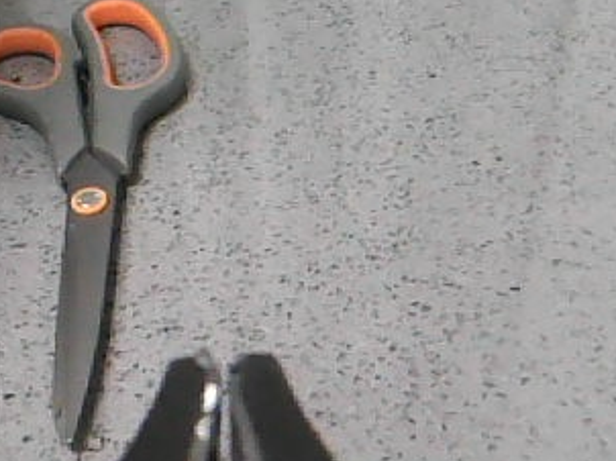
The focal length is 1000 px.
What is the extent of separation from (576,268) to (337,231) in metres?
0.066

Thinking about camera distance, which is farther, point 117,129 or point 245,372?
point 117,129

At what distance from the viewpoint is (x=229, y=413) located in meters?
0.099

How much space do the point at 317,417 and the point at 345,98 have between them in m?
0.135

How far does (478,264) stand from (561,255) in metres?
0.023

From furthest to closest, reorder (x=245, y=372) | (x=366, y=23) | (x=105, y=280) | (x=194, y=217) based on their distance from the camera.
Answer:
(x=366, y=23), (x=194, y=217), (x=105, y=280), (x=245, y=372)

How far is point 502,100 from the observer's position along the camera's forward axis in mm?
343

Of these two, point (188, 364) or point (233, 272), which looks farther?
point (233, 272)

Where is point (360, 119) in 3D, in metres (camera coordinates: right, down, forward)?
(0.017, -0.037, 0.335)

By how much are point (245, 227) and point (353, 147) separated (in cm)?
5.1

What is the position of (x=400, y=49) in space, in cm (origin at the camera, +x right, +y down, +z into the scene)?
(3.4, -6.6, 36.8)

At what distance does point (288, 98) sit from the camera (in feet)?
1.131

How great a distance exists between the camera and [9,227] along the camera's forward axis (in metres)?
0.294

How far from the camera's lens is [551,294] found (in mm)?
275

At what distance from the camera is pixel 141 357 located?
258 millimetres

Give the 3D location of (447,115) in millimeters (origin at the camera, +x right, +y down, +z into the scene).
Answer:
(47, -39, 337)

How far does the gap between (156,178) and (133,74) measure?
2.46 inches

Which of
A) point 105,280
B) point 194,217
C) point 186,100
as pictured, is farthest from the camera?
point 186,100

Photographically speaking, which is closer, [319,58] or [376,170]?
[376,170]

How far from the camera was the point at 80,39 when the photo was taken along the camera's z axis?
36.0cm

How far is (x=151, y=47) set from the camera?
0.369 meters

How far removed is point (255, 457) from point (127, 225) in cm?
21.3

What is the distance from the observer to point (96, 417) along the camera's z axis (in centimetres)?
24.4
